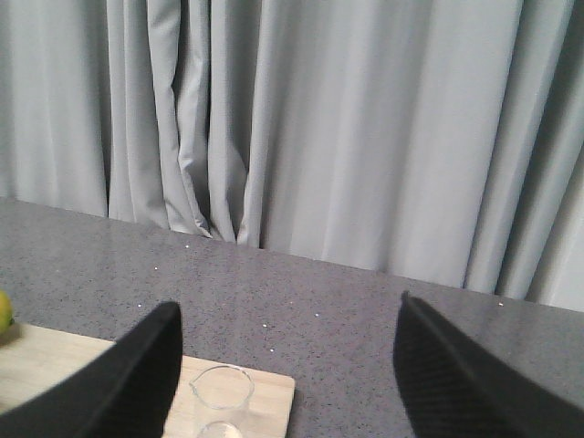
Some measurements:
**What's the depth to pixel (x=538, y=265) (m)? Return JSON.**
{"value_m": 0.717}

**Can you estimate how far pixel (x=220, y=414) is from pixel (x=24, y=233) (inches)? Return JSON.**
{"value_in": 20.9}

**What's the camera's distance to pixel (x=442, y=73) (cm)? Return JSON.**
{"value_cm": 64.4}

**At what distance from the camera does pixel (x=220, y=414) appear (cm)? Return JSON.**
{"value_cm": 37.0}

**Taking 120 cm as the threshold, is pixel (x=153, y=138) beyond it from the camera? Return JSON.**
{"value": false}

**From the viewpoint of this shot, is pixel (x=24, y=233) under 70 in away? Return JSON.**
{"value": true}

